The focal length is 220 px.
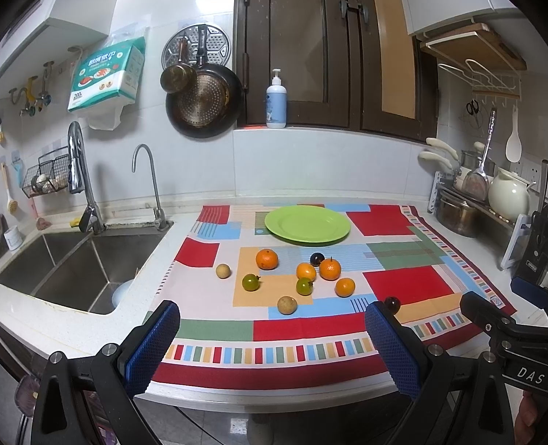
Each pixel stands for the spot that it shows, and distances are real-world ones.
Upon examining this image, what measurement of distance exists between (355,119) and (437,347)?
2.450 feet

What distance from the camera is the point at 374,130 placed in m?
0.674

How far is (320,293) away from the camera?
13.81 inches

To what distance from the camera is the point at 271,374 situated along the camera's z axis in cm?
21.9

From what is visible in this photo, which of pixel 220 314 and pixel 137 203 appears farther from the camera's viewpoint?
pixel 137 203

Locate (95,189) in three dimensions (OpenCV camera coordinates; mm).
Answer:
(-659, -137, 630)

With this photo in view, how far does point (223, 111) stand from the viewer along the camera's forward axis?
21.13 inches

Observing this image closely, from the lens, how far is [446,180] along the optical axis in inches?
25.23

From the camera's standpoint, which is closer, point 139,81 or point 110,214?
point 139,81

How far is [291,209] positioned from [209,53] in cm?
53.2

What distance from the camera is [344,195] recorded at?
69.2 centimetres

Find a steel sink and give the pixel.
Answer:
(74,261)

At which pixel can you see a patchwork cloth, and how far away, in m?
(403,283), 0.364 m

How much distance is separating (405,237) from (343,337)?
390 millimetres

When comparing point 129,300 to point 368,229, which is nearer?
point 129,300

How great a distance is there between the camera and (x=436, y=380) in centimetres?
4.3

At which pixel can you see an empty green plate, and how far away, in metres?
[307,223], 0.586 metres

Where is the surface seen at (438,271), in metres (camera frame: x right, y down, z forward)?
(0.366, 0.101, 0.390)

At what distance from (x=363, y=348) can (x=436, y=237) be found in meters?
0.478

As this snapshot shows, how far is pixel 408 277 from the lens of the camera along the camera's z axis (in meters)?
0.380

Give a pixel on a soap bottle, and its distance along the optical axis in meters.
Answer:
(276, 102), 0.577 meters
